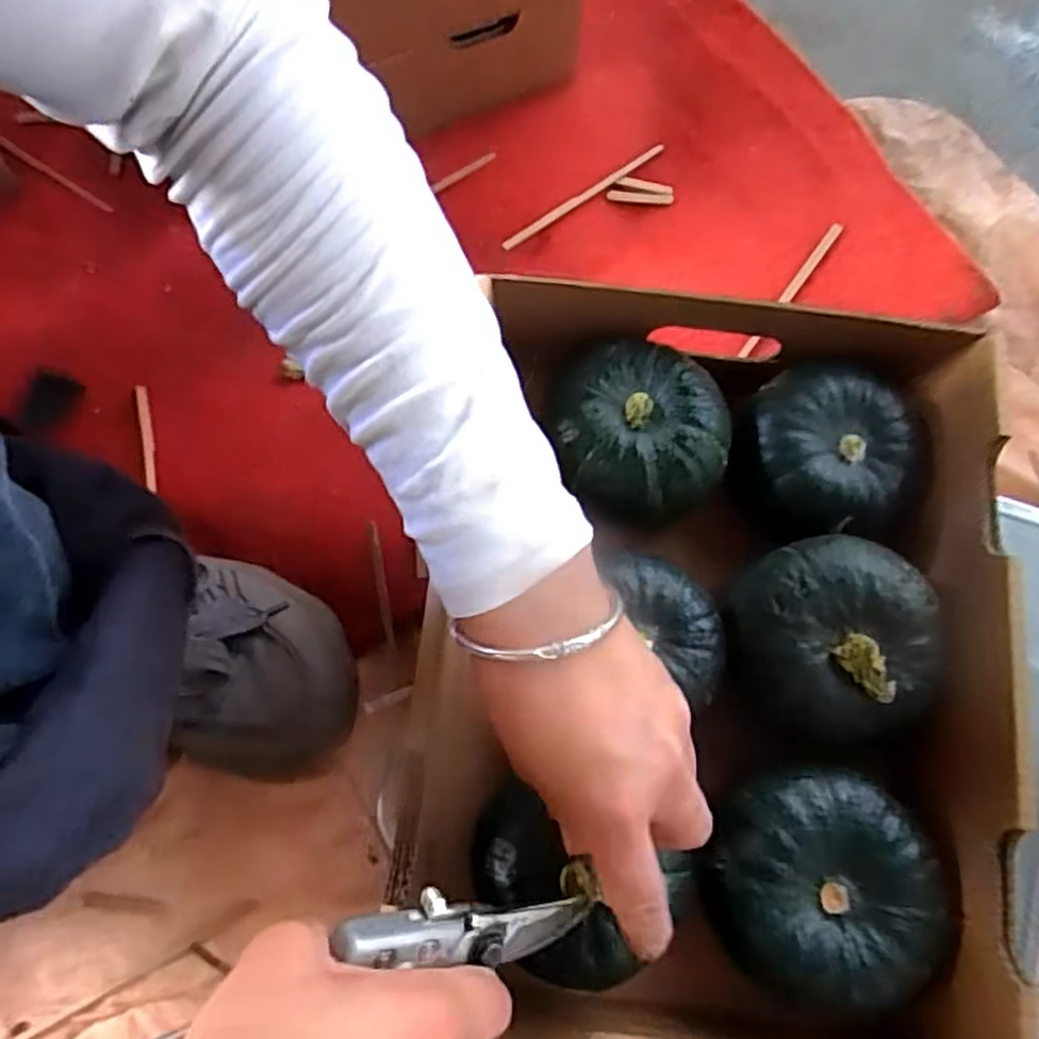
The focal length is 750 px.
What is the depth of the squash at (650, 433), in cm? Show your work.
Edge pixels: (641, 339), (641, 529)
Real span ≈ 10.0 cm
Span in pixels = 529 - 339 = 190 px
Depth = focal length · real span / span in pixels = 750 · 10.0 / 190 = 39.5 cm
